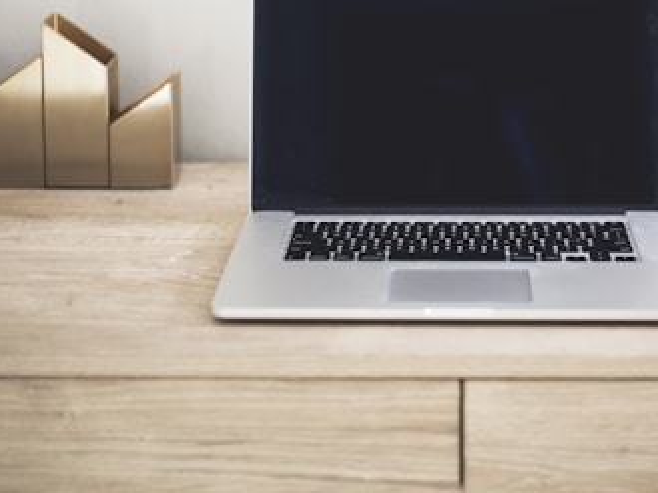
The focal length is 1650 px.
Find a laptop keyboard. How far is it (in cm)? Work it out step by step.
Location: (461, 244)
Edges: (290, 244), (633, 248)
Size in pixels = √((633 - 290)² + (248 - 244)²) = 343 px
True size ≈ 27.8 cm
Distance from the camera = focal length · true size / size in pixels = 1650 · 27.8 / 343 = 133.7 cm
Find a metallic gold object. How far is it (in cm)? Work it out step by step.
Location: (76, 104)
Edges: (70, 22), (80, 186)
Size in pixels = √((80 - 70)² + (186 - 22)²) = 164 px
True size ≈ 14.7 cm
Distance from the camera = focal length · true size / size in pixels = 1650 · 14.7 / 164 = 147.9 cm
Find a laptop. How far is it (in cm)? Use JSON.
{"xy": [459, 132], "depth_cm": 140.7}
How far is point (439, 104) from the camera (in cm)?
140.5
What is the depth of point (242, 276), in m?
1.272
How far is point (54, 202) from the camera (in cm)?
145.1
